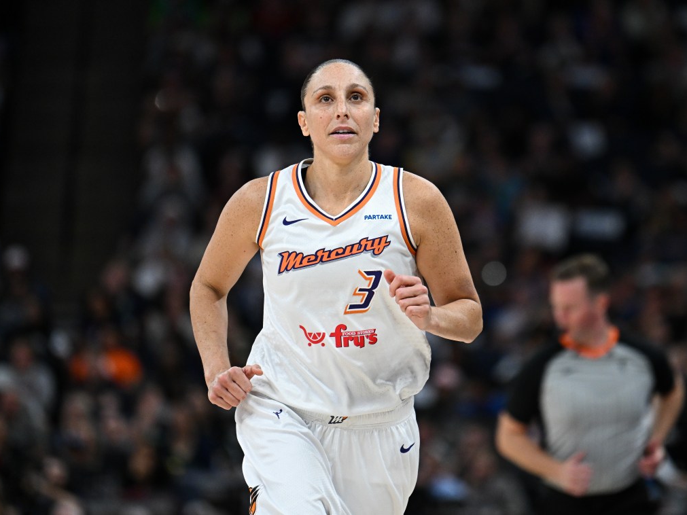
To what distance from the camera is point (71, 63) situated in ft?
127

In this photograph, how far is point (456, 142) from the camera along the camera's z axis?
1319 inches

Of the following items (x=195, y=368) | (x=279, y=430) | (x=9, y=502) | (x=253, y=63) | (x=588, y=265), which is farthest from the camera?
(x=253, y=63)

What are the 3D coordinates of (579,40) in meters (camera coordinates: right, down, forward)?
(4.23, -3.89, 37.28)

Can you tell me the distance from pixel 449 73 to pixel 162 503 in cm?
1360

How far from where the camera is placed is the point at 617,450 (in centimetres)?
1351

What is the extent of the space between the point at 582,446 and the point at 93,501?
425 inches

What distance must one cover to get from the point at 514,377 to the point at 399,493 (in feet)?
14.4

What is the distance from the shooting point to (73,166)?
37099mm

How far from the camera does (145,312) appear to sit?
28.9 metres

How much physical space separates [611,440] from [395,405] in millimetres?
3784

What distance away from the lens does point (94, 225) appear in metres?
36.2

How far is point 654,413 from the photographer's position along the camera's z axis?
46.2 feet

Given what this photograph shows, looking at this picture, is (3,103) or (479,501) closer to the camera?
(479,501)

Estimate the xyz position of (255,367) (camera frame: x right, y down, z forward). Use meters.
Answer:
(-0.41, 0.52, 9.79)

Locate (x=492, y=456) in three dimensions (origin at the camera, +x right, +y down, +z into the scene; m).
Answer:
(1.78, 2.37, 24.79)

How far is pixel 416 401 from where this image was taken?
26999 mm

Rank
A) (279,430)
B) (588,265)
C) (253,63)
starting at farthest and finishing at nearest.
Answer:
1. (253,63)
2. (588,265)
3. (279,430)

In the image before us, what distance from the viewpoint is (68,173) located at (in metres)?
37.0

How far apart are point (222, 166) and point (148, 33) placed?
748cm

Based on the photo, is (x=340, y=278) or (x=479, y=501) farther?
(x=479, y=501)

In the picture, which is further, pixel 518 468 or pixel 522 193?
pixel 522 193

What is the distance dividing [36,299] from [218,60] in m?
8.43
